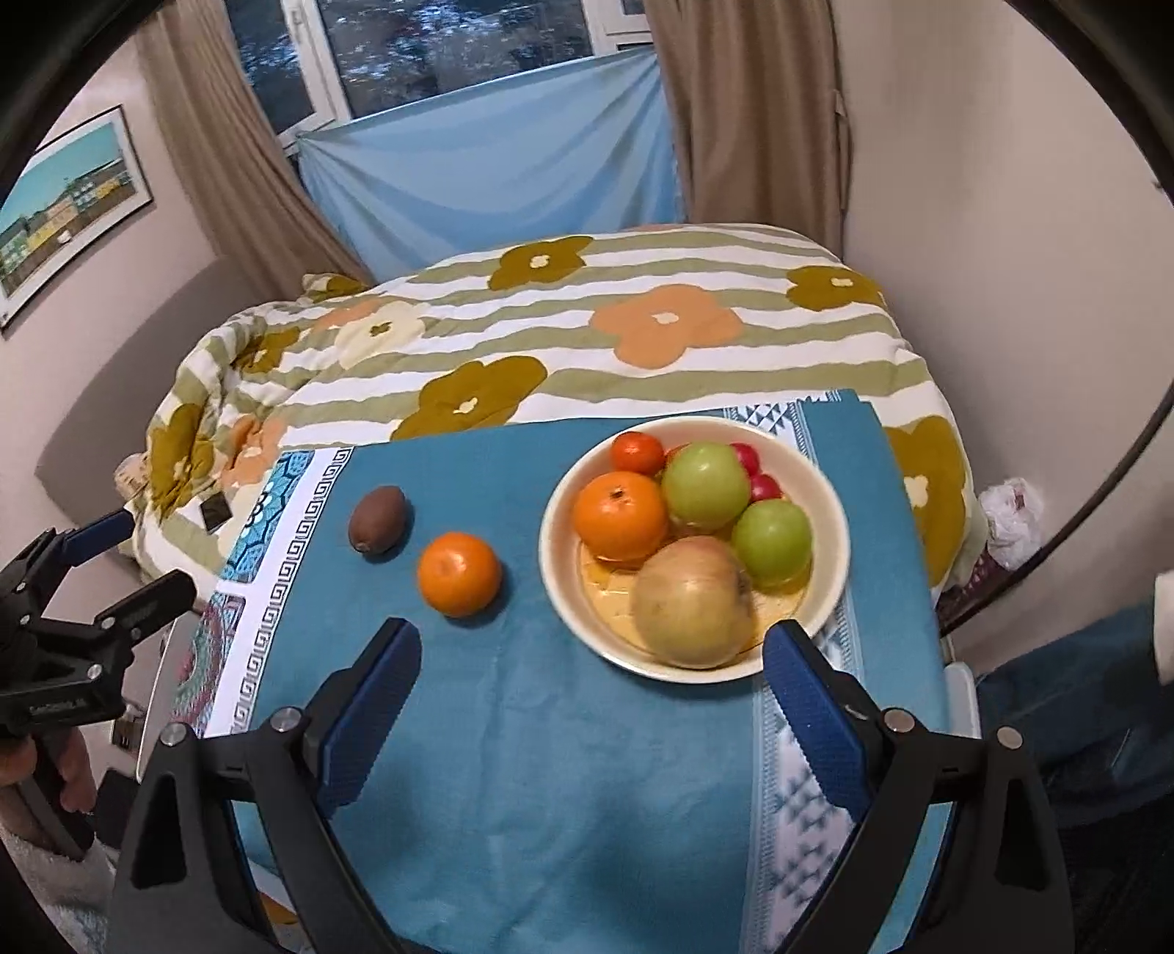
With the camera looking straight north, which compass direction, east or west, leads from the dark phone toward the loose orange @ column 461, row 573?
east
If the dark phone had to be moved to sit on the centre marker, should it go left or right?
right
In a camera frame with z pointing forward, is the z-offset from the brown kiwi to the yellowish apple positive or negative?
negative
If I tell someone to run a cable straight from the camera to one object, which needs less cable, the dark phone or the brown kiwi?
the brown kiwi
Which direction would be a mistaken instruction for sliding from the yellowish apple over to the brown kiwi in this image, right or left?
right
